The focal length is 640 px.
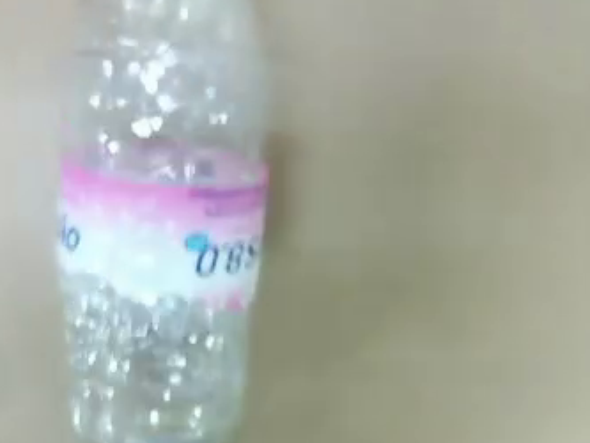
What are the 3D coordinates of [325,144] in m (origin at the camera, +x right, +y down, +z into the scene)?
(0.009, -0.024, 0.198)

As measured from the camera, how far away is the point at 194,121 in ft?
0.499

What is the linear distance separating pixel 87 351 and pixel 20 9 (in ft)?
0.350

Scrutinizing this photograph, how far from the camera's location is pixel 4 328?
0.209 metres

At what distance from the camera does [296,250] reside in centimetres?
20.6

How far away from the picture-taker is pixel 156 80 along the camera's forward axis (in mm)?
151

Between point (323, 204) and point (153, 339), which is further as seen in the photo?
point (323, 204)

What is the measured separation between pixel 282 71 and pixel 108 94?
0.193 feet

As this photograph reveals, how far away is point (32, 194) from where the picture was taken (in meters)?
0.197

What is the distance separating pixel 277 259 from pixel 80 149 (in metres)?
0.077

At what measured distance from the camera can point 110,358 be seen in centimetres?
16.7

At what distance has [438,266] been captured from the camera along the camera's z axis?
21.0cm

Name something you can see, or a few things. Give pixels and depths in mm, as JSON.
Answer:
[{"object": "bottle", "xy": [163, 248], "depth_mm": 154}]

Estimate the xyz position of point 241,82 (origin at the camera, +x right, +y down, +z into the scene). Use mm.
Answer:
(-12, -34, 155)

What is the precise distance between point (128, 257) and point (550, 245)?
138 mm

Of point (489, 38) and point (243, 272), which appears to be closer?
point (243, 272)

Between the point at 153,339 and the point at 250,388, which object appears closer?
the point at 153,339

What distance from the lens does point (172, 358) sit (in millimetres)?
167
